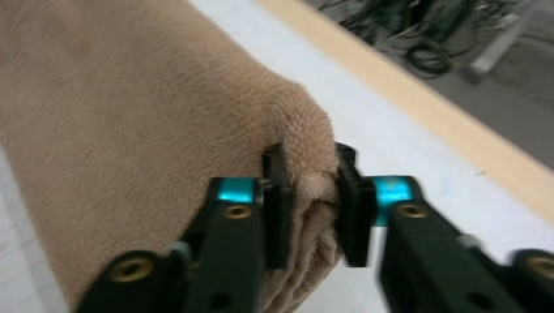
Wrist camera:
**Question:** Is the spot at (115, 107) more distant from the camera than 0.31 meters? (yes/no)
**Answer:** no

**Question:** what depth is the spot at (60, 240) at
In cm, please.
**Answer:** 18.0 centimeters

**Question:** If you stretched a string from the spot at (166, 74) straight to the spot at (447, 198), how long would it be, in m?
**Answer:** 0.237 meters

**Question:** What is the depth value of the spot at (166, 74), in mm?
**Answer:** 166 millimeters

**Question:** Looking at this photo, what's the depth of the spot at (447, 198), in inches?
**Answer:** 9.4 inches

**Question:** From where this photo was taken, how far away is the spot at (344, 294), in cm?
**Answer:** 19.6 centimeters

